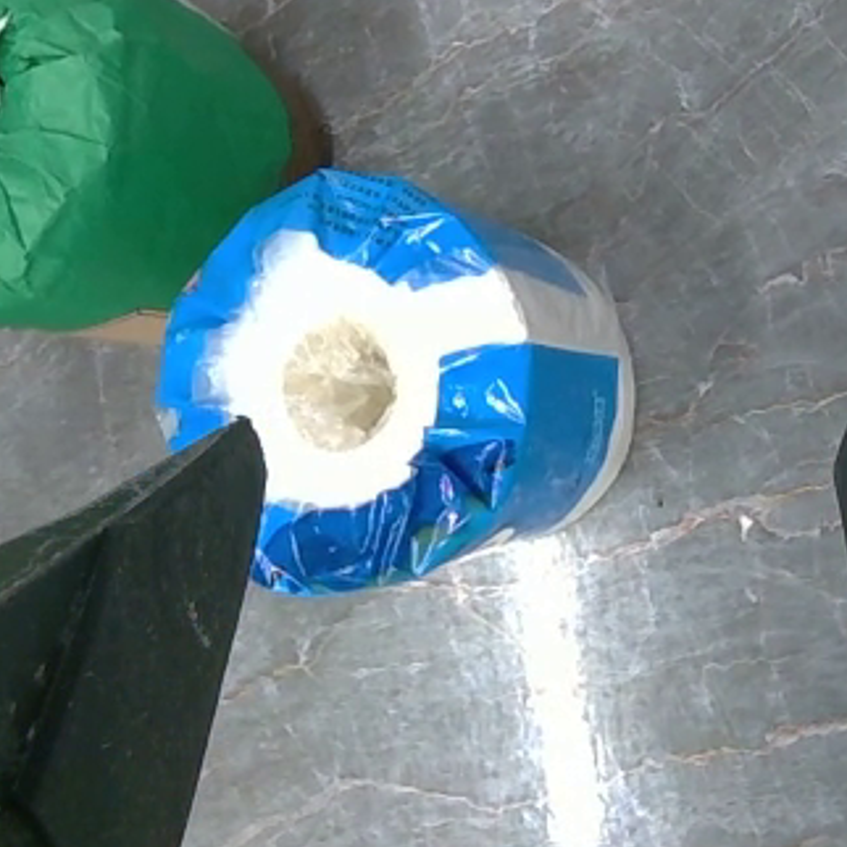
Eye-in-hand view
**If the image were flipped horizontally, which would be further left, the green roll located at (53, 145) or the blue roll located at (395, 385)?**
the blue roll

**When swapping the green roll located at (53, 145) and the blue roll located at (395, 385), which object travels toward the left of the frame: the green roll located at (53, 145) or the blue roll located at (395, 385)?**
the blue roll

